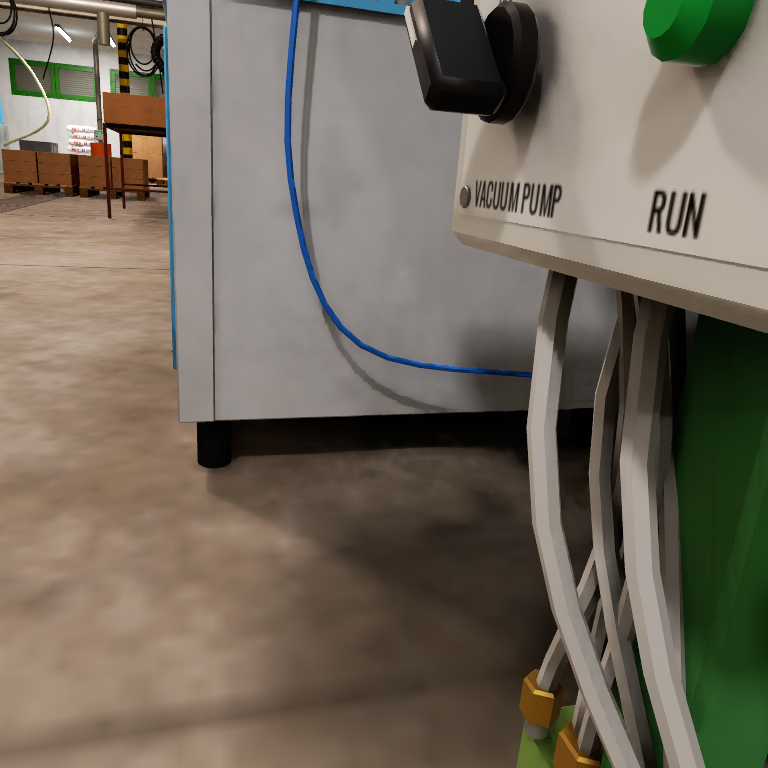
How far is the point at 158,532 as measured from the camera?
3.097 ft

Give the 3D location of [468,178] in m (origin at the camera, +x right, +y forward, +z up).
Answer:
(0.030, 0.234, 0.074)

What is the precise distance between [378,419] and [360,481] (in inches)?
12.47

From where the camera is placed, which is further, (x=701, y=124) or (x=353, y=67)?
(x=353, y=67)

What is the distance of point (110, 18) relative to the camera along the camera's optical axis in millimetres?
11894

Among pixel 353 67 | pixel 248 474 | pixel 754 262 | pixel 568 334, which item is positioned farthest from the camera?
pixel 568 334

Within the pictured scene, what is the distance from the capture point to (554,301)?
0.688ft

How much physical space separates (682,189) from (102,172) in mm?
9590

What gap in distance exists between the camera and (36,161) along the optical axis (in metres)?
8.30

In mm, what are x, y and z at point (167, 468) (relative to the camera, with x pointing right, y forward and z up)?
(-381, 1144, -149)

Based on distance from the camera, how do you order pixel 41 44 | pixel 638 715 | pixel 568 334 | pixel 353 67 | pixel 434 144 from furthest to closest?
pixel 41 44, pixel 568 334, pixel 434 144, pixel 353 67, pixel 638 715

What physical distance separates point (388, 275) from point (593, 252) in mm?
956

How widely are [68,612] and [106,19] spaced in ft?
43.03

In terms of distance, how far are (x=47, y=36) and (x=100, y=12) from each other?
14.554 feet

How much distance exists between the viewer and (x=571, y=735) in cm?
27.8

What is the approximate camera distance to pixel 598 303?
4.052 feet

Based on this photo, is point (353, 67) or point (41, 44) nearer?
point (353, 67)

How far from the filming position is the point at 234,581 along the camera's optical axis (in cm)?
84.5

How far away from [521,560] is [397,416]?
0.59m

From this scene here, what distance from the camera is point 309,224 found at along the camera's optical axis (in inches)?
41.08

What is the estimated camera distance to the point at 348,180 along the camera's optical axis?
103.9cm

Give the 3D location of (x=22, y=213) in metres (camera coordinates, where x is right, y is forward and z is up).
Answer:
(-3.173, 5.711, 1.497)

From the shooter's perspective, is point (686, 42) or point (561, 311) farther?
point (561, 311)
